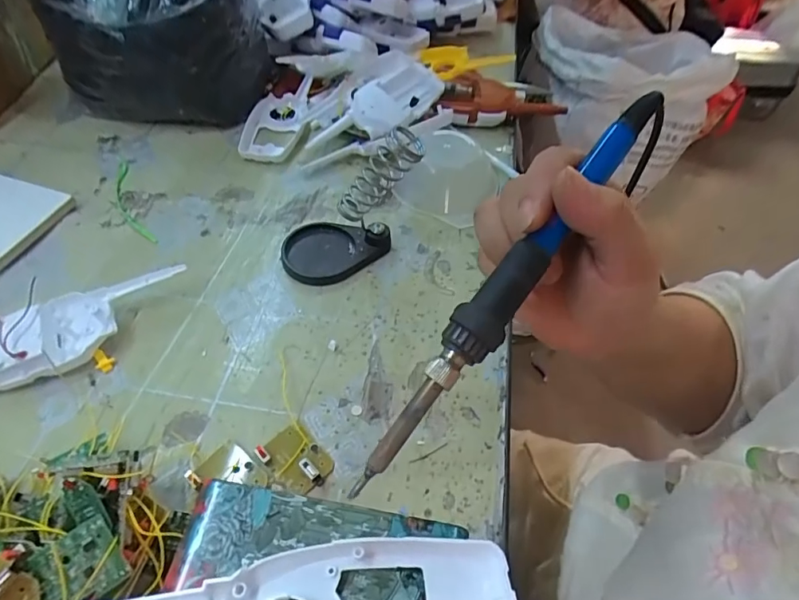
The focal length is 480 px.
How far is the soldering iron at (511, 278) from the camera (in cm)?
19.5
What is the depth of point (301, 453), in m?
0.30
